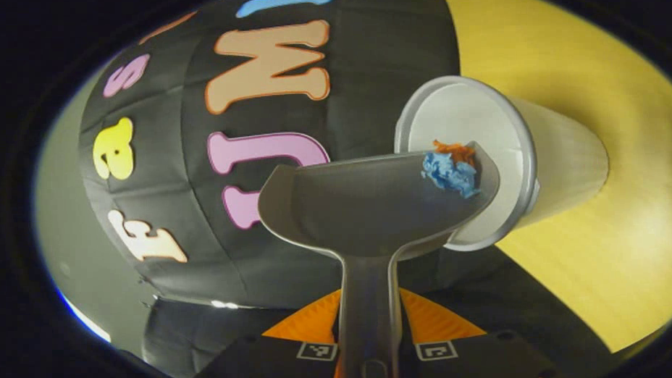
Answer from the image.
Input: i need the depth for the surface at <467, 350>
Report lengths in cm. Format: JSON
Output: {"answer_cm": 5.0}
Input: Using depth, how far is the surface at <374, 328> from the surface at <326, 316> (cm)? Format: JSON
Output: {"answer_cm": 2.5}
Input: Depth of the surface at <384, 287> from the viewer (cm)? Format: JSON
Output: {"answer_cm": 10.2}
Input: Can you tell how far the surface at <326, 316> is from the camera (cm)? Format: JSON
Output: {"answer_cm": 9.4}
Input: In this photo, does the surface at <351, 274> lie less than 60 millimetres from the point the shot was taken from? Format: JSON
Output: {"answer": false}
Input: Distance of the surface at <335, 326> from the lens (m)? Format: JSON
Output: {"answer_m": 0.086}
